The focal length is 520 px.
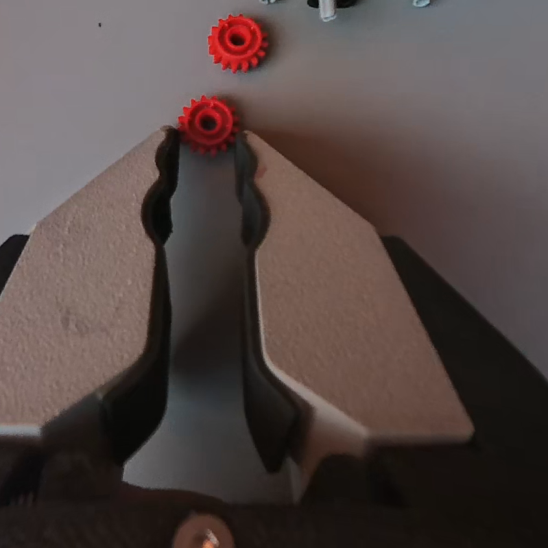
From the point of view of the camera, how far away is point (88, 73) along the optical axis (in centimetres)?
14.5

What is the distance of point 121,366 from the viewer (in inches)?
2.84

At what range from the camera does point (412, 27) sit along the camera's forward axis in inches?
6.33

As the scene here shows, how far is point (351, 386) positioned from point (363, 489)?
0.044 ft

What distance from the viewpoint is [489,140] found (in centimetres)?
16.2

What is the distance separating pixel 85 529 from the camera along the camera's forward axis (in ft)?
0.178

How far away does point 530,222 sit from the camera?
0.162m

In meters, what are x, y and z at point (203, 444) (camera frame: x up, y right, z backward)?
(-0.042, -0.020, -0.144)

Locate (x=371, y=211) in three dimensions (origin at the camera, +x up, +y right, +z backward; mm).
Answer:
(20, 27, -155)

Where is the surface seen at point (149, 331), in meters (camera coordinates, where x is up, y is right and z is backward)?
(-0.008, -0.019, -0.077)

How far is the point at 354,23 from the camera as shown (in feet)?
0.519

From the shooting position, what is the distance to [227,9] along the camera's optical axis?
15.3 cm

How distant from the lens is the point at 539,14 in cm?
16.7
